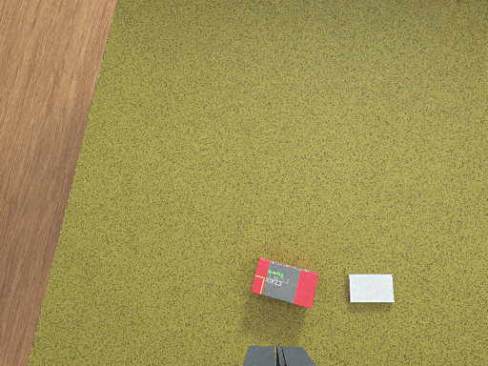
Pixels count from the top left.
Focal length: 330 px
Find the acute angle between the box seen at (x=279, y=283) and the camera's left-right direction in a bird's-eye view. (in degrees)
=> 15
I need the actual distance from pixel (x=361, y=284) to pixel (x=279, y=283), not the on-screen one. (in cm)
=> 11
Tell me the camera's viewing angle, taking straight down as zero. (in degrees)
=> 11
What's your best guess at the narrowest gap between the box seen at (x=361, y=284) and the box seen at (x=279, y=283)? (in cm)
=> 4
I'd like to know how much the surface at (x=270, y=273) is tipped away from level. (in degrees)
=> 0
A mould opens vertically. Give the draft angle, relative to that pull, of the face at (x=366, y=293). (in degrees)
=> 90
